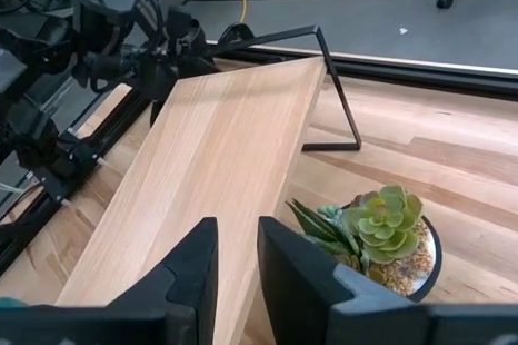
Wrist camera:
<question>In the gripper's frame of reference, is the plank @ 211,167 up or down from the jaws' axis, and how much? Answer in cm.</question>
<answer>Down by 6.3 cm.</answer>
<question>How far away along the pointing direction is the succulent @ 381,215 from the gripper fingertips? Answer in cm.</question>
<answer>About 17.9 cm.</answer>
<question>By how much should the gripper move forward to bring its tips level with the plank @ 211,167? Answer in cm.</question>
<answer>About 23.0 cm.</answer>
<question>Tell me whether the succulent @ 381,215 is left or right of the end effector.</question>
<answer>Right.</answer>
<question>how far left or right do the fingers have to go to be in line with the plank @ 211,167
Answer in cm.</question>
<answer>Left by 0.7 cm.</answer>
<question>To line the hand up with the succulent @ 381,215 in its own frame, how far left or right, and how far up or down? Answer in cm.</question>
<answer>Right by 13.9 cm and down by 8.8 cm.</answer>
